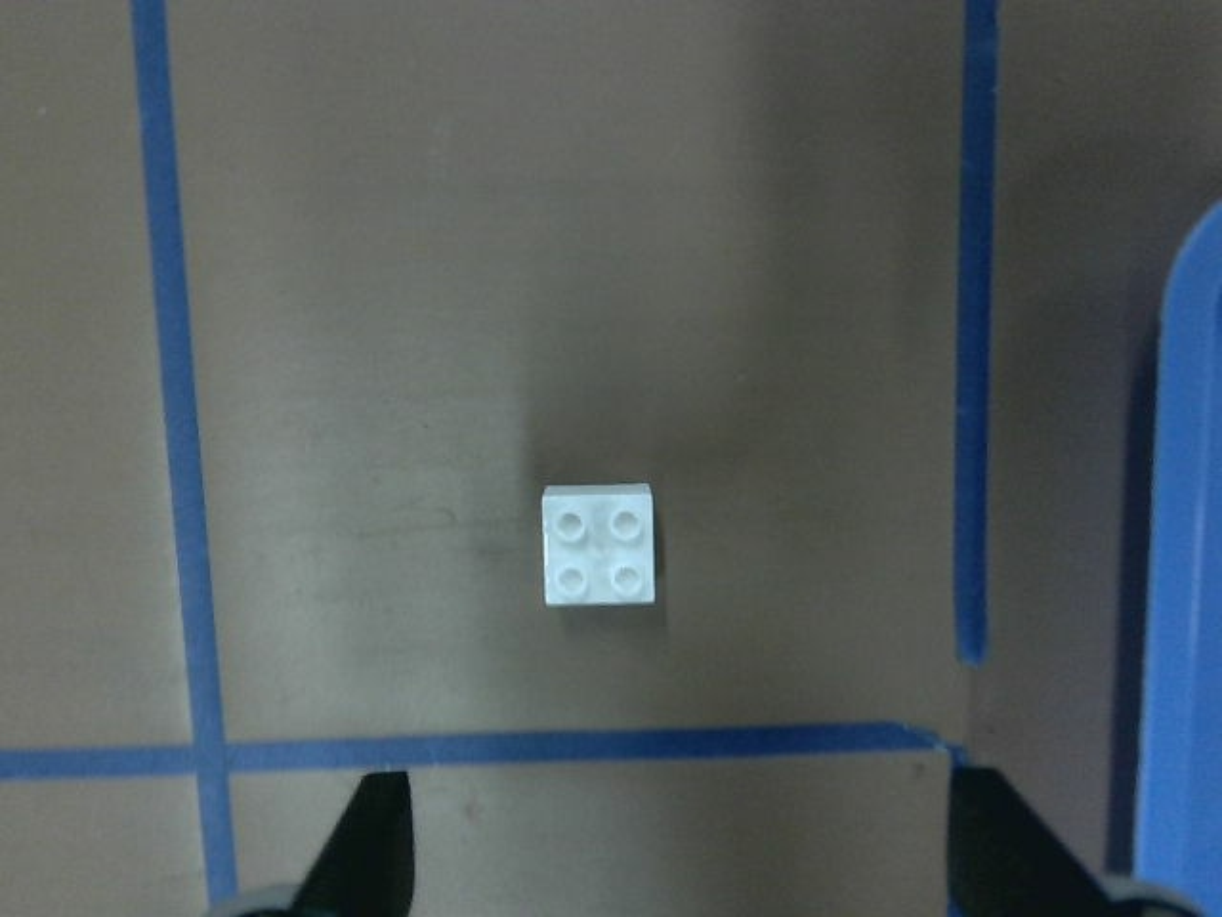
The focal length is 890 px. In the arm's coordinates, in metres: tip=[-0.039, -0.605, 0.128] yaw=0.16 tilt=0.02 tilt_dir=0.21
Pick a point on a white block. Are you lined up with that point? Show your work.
White block: at (596, 524)
Spot straight below the gripper: (651, 603)
Error right in the picture ~ -0.016 m
Error up in the picture ~ 0.029 m
Picture right, in the arm's axes = (cos(yaw), sin(yaw)) = (cos(0.16), sin(0.16)) = (0.987, 0.159)
Picture up, in the arm's axes = (-sin(yaw), cos(yaw)) = (-0.159, 0.987)
Move = error right * picture right + error up * picture up = -0.016 * (0.987, 0.159) + 0.029 * (-0.159, 0.987) = (-0.020, 0.026) m
Goal = tip + move = (-0.039, -0.605) + (-0.020, 0.026) = (-0.059, -0.579) m
Length of the move = sqrt((-0.020)**2 + 0.026**2) = 0.033 m
Lined up (within 0.02 m)? 0.033 >= 0.02, so no
